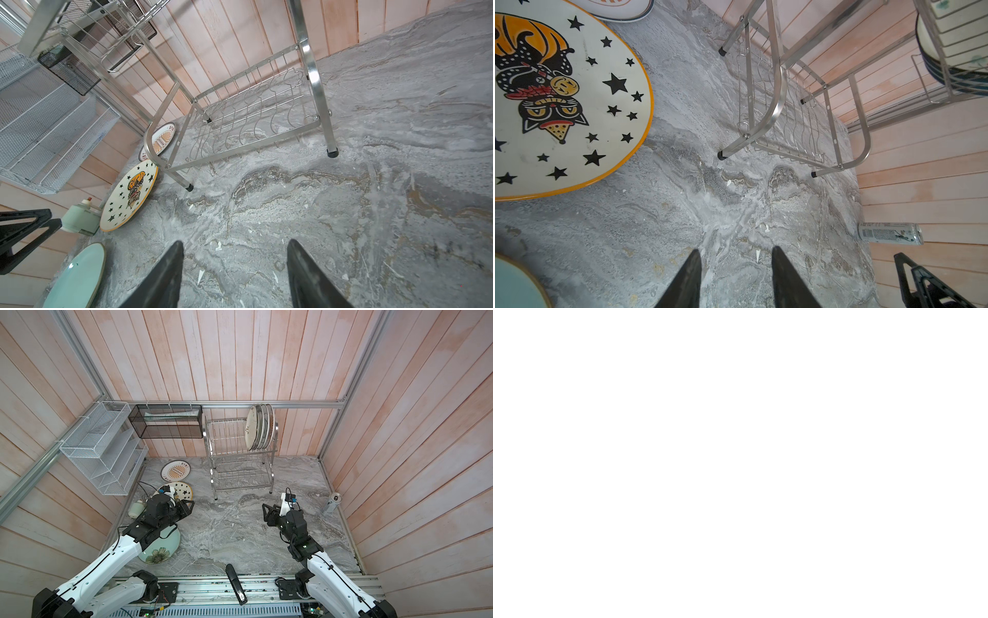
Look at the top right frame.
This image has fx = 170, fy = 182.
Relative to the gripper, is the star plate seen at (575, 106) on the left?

yep

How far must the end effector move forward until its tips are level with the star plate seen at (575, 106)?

roughly 5.7 inches

